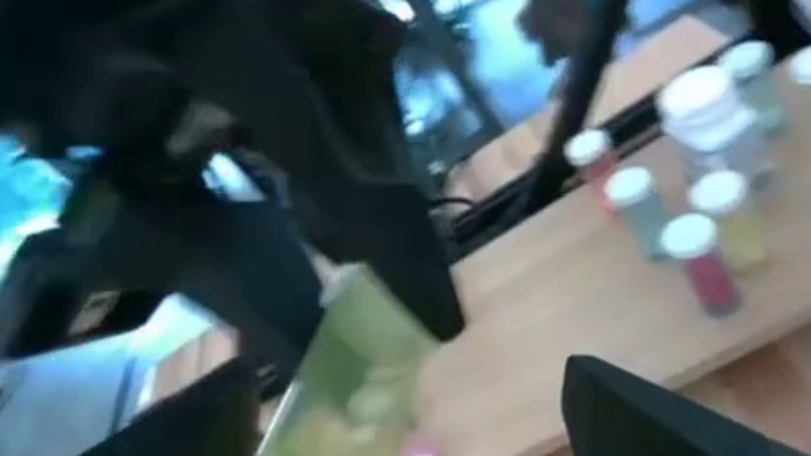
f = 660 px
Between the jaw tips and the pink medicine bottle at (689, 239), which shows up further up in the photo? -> The pink medicine bottle at (689, 239).
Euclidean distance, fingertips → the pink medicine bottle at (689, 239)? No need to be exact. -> 12 inches.
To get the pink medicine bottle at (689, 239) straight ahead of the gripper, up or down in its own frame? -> Down.
